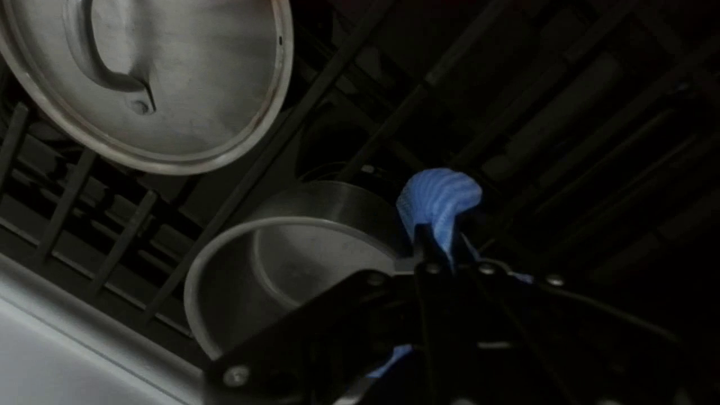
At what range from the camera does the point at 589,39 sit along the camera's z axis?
237mm

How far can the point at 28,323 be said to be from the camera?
416 mm

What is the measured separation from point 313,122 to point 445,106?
0.294ft

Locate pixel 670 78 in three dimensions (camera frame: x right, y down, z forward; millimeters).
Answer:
(180, -74, 242)

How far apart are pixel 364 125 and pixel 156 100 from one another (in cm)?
13.7

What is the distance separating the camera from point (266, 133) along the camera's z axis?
28.6 cm

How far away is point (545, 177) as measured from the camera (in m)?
0.284

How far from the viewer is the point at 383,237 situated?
22.6cm

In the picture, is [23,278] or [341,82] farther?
[23,278]

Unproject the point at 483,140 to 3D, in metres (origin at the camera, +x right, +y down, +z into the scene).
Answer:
(0.081, -0.043, 0.276)

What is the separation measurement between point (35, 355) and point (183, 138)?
303 mm

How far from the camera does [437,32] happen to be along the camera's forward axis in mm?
260

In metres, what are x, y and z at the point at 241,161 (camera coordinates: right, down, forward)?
(-0.091, -0.033, 0.309)

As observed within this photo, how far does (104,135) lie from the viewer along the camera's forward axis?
0.290m

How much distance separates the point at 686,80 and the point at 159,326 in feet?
1.487

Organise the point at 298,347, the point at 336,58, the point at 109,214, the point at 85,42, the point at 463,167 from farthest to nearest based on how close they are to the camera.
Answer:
1. the point at 109,214
2. the point at 463,167
3. the point at 336,58
4. the point at 85,42
5. the point at 298,347

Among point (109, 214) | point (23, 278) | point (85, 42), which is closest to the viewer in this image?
point (85, 42)

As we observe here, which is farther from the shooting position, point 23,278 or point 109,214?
point 23,278

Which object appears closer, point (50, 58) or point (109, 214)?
point (50, 58)

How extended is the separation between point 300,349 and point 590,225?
27.2 centimetres

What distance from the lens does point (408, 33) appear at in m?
0.261

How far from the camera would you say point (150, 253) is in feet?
1.234

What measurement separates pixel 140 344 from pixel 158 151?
0.904 ft
